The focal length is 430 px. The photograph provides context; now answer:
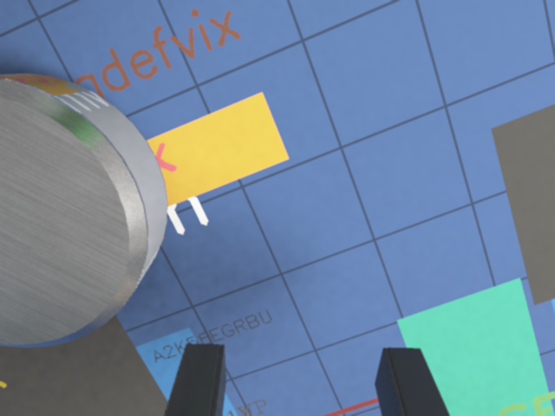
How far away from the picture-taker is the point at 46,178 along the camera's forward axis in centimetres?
11.9

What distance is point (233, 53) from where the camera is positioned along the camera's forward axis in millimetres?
142

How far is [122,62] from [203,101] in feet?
0.095

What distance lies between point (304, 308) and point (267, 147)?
0.066 meters

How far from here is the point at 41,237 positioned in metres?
0.125

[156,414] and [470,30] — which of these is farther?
[156,414]

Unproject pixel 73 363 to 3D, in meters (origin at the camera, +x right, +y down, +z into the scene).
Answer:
(-0.085, 0.065, 0.180)

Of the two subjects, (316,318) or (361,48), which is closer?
(361,48)

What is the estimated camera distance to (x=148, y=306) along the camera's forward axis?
0.564ft

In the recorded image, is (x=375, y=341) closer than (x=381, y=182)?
No

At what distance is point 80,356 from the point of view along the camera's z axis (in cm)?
17.9

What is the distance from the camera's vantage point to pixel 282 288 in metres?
0.170

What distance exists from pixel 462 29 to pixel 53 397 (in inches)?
8.45

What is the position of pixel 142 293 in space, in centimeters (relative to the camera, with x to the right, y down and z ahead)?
(-5.3, 3.4, 17.0)

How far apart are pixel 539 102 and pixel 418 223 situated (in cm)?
5.8

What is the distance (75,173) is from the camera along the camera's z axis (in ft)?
0.389

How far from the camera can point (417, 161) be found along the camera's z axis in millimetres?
154
